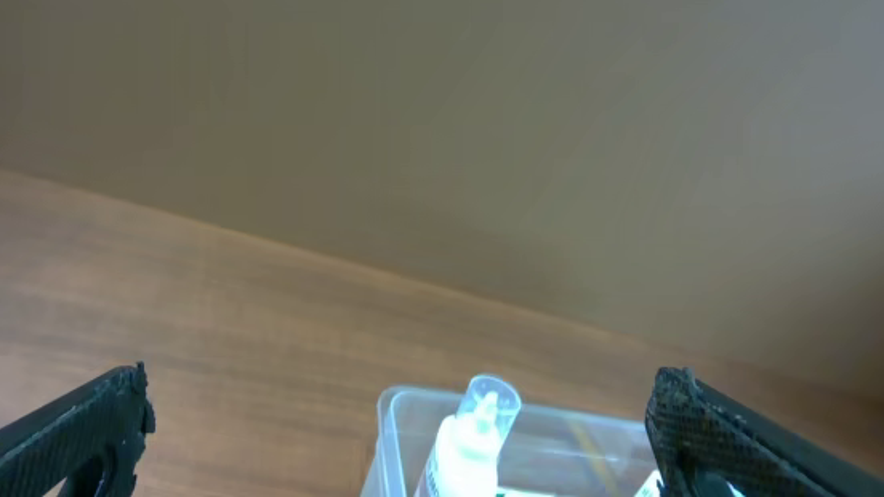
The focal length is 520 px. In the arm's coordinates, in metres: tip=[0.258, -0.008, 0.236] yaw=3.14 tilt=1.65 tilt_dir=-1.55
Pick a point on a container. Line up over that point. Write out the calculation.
Container: at (577, 454)
Where the gripper would land: below the picture
Error right in the picture ≈ 0.201 m
Error up in the picture ≈ 0.210 m
Picture right, in the arm's axes = (cos(yaw), sin(yaw)) = (cos(3.14), sin(3.14)) = (-1.000, 0.002)
Picture up, in the arm's axes = (-sin(yaw), cos(yaw)) = (-0.002, -1.000)
Move = error right × picture right + error up × picture up = 0.201 × (-1.000, 0.002) + 0.210 × (-0.002, -1.000) = (-0.201, -0.210) m
Goal = tip + move = (0.258, -0.008) + (-0.201, -0.210) = (0.057, -0.218) m
Length of the move = √((-0.201)² + (-0.210)²) = 0.291 m
Already lined up (within 0.02 m)? 0.291 ≥ 0.02, so no
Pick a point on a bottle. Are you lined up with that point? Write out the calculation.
Bottle: at (458, 470)
Where the gripper would land: below the picture
Error right in the picture ≈ 0.082 m
Error up in the picture ≈ 0.127 m
Picture right, in the arm's axes = (cos(yaw), sin(yaw)) = (cos(3.14), sin(3.14)) = (-1.000, 0.002)
Picture up, in the arm's axes = (-sin(yaw), cos(yaw)) = (-0.002, -1.000)
Move = error right × picture right + error up × picture up = 0.082 × (-1.000, 0.002) + 0.127 × (-0.002, -1.000) = (-0.082, -0.127) m
Goal = tip + move = (0.258, -0.008) + (-0.082, -0.127) = (0.176, -0.135) m
Length of the move = √((-0.082)² + (-0.127)²) = 0.151 m
Lined up (within 0.02 m)? 0.151 ≥ 0.02, so no
